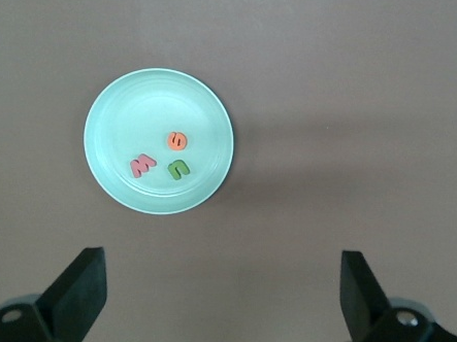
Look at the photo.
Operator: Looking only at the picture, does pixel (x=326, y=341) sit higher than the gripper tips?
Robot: No
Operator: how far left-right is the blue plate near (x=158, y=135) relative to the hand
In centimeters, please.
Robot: Left 11.6 centimeters
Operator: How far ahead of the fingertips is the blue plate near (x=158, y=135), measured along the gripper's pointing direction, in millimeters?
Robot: About 386 millimeters
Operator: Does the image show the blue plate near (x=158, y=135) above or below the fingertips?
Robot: Above
